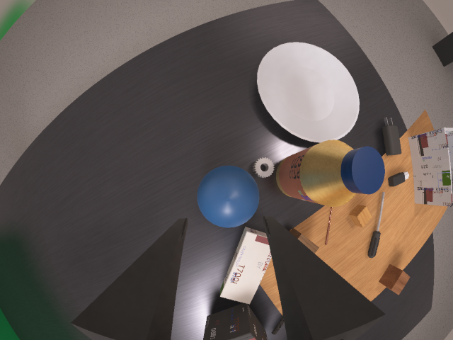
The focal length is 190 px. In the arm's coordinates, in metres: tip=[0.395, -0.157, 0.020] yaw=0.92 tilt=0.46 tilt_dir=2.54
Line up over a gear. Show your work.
Gear: at (267, 166)
Spot straight below the gripper: (226, 210)
Error right in the picture ≈ 0.051 m
Error up in the picture ≈ 0.042 m
Picture right, in the arm's axes = (cos(yaw), sin(yaw)) = (cos(0.92), sin(0.92)) = (0.606, 0.796)
Picture up, in the arm's axes = (-sin(yaw), cos(yaw)) = (-0.796, 0.606)
Move = error right × picture right + error up × picture up = 0.051 × (0.606, 0.796) + 0.042 × (-0.796, 0.606) = (-0.003, 0.066) m
Goal = tip + move = (0.395, -0.157) + (-0.003, 0.066) = (0.392, -0.091) m
Length of the move = √((-0.003)² + 0.066²) = 0.066 m
Lined up before the move (within 0.02 m)? 0.066 ≥ 0.02, so no
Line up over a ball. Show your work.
Ball: at (228, 196)
Spot straight below the gripper: (226, 210)
Error right in the picture ≈ 0.003 m
Error up in the picture ≈ 0.013 m
Picture right, in the arm's axes = (cos(yaw), sin(yaw)) = (cos(0.92), sin(0.92)) = (0.606, 0.796)
Picture up, in the arm's axes = (-sin(yaw), cos(yaw)) = (-0.796, 0.606)
Move = error right × picture right + error up × picture up = 0.003 × (0.606, 0.796) + 0.013 × (-0.796, 0.606) = (-0.009, 0.010) m
Goal = tip + move = (0.395, -0.157) + (-0.009, 0.010) = (0.386, -0.147) m
Length of the move = √((-0.009)² + 0.010²) = 0.013 m
Lined up before the move (within 0.02 m)? 0.013 < 0.02, so yes
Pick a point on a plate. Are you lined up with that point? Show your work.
Plate: at (308, 91)
Spot straight below the gripper: (226, 210)
Error right in the picture ≈ 0.119 m
Error up in the picture ≈ 0.148 m
Picture right, in the arm's axes = (cos(yaw), sin(yaw)) = (cos(0.92), sin(0.92)) = (0.606, 0.796)
Picture up, in the arm's axes = (-sin(yaw), cos(yaw)) = (-0.796, 0.606)
Move = error right × picture right + error up × picture up = 0.119 × (0.606, 0.796) + 0.148 × (-0.796, 0.606) = (-0.046, 0.184) m
Goal = tip + move = (0.395, -0.157) + (-0.046, 0.184) = (0.349, 0.027) m
Length of the move = √((-0.046)² + 0.184²) = 0.190 m
Lined up (within 0.02 m)? 0.190 ≥ 0.02, so no
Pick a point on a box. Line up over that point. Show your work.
Box: at (247, 267)
Spot straight below the gripper: (226, 210)
Error right in the picture ≈ 0.023 m
Error up in the picture ≈ -0.078 m
Picture right, in the arm's axes = (cos(yaw), sin(yaw)) = (cos(0.92), sin(0.92)) = (0.606, 0.796)
Picture up, in the arm's axes = (-sin(yaw), cos(yaw)) = (-0.796, 0.606)
Move = error right × picture right + error up × picture up = 0.023 × (0.606, 0.796) + (-0.078) × (-0.796, 0.606) = (0.076, -0.029) m
Goal = tip + move = (0.395, -0.157) + (0.076, -0.029) = (0.471, -0.186) m
Length of the move = √(0.076² + (-0.029)²) = 0.081 m
Lined up before the move (within 0.02 m)? 0.081 ≥ 0.02, so no
